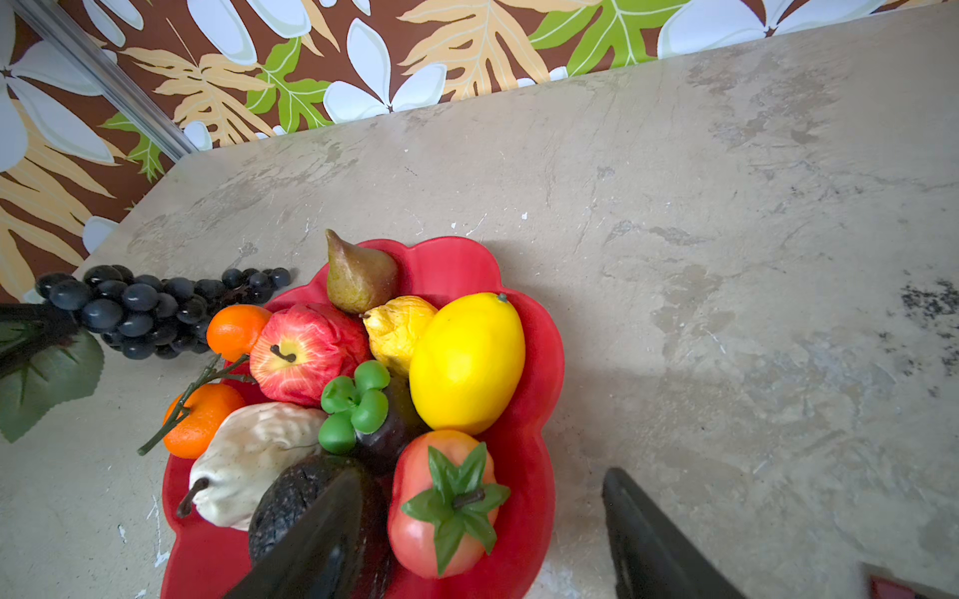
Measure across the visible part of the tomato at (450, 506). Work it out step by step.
True size ≈ 4.9 cm
Endpoints: (392, 492), (496, 518)
Size in pixels = √((496 - 392)² + (518 - 492)²) = 107 px
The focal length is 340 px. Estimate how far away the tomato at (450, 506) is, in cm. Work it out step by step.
Distance from the camera = focal length · true size / size in pixels = 340 · 4.9 / 107 = 15.6 cm
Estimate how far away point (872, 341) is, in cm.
19.0
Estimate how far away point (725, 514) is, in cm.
16.9
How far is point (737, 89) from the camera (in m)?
0.332
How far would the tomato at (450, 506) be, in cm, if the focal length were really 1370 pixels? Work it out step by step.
Distance from the camera = focal length · true size / size in pixels = 1370 · 4.9 / 107 = 62.7 cm
